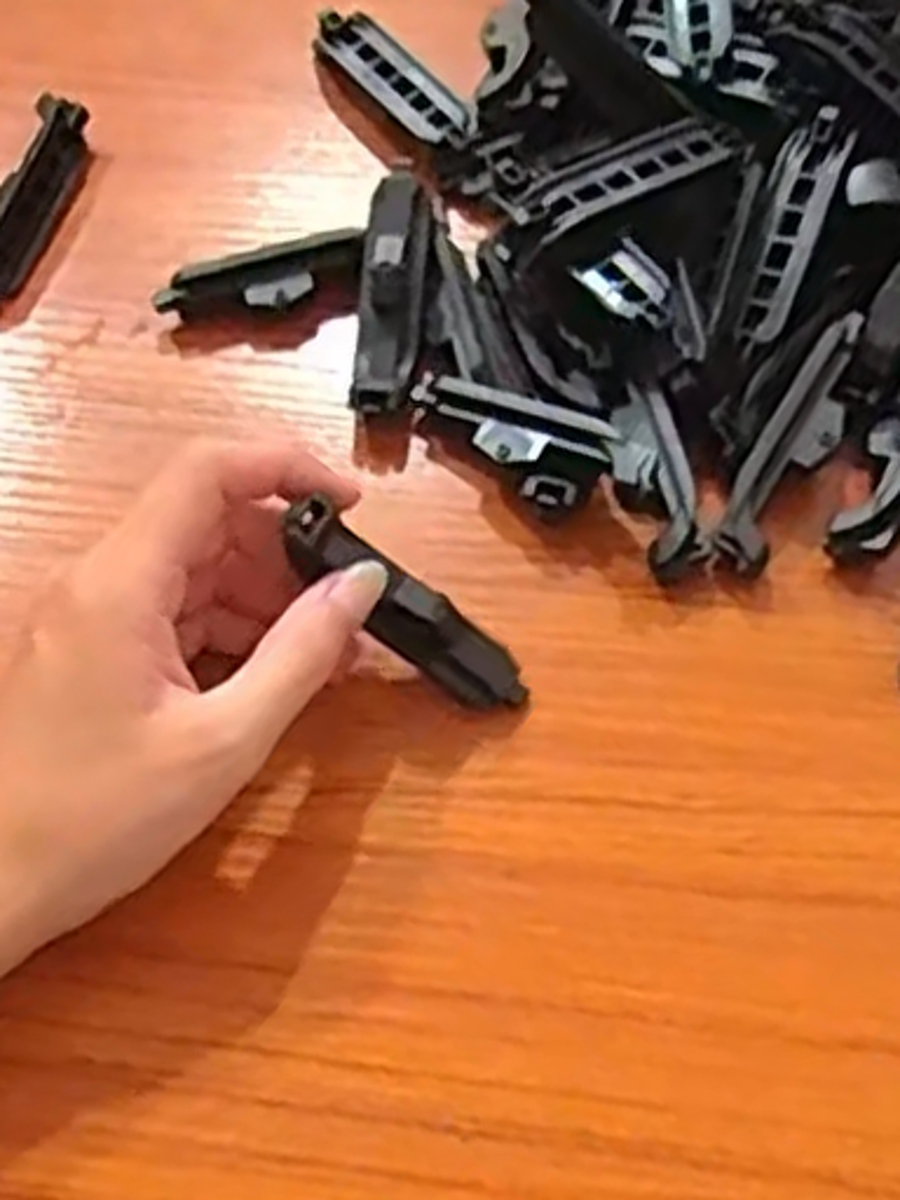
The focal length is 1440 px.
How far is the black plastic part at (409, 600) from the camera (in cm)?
34.7
